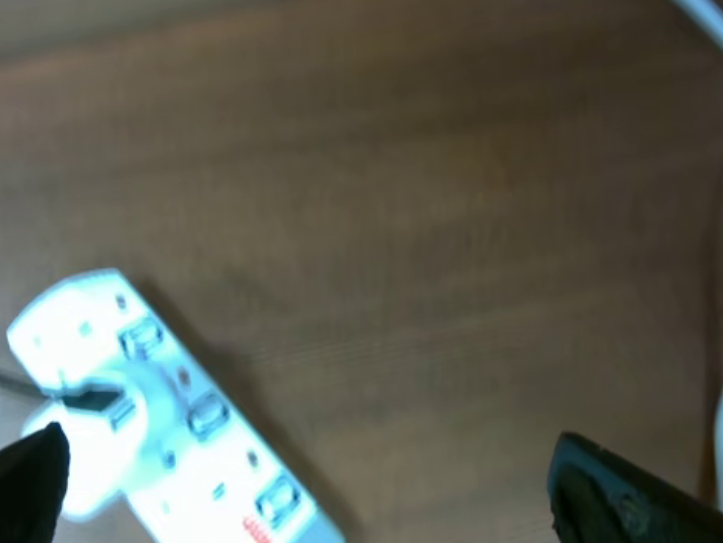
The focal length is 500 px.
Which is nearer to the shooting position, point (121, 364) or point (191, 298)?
point (121, 364)

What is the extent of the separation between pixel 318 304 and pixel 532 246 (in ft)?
0.46

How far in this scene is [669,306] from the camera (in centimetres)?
32.4

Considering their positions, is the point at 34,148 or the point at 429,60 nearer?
the point at 34,148

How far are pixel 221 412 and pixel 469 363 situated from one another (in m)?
0.14

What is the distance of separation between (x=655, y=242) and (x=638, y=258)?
0.02 m

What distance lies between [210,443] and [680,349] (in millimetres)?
277

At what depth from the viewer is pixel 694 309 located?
325 mm

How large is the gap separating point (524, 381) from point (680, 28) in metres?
0.29

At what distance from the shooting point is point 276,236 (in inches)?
12.02

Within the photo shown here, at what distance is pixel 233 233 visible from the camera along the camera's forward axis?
0.30 meters

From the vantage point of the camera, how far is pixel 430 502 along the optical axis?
0.894 ft

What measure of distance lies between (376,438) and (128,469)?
0.13 metres

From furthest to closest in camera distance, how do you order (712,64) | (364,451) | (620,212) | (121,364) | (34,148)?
(712,64)
(620,212)
(34,148)
(364,451)
(121,364)

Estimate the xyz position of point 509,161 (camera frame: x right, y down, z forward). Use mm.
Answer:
(96, -73, 340)

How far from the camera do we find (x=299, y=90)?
33.8cm

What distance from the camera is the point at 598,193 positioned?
0.34 meters

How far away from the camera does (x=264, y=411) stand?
0.901 feet

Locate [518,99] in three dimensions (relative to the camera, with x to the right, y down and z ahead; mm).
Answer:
(107, -118, 356)

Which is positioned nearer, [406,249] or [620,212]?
[406,249]

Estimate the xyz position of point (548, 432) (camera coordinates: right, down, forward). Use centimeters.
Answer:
(10.3, 9.0, 29.2)

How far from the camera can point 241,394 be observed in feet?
0.90

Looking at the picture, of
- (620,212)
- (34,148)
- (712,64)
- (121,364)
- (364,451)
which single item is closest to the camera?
(121,364)
